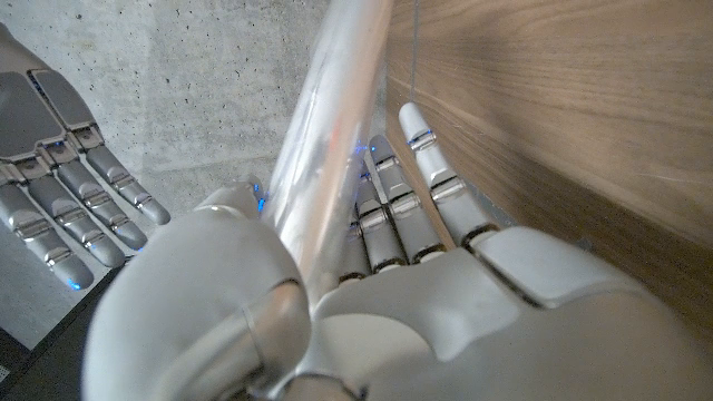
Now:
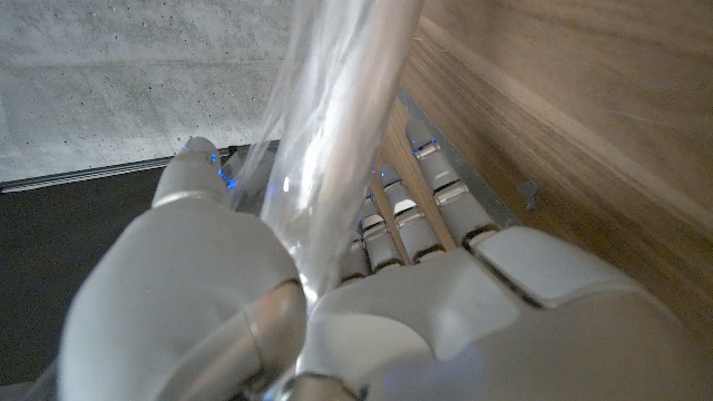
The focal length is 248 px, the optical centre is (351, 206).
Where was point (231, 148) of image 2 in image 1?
hidden
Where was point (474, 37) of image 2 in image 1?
[507, 123]
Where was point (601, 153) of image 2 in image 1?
[643, 208]
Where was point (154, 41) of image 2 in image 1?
[245, 146]
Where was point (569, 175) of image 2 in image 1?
[619, 230]
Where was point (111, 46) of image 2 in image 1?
[217, 152]
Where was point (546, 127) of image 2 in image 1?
[587, 190]
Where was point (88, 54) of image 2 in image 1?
[201, 159]
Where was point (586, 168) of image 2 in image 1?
[633, 223]
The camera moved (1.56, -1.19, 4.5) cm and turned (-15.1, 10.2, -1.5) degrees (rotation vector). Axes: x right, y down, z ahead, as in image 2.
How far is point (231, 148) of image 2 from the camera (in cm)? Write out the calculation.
Same point in image 1: hidden, so can't triangulate
Estimated depth ≈ 73.4 cm
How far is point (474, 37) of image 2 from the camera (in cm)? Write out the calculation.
Same point in image 1: (507, 123)
Lens distortion: small, but non-square pixels can throw off triangulation
Estimated depth ≈ 21.8 cm
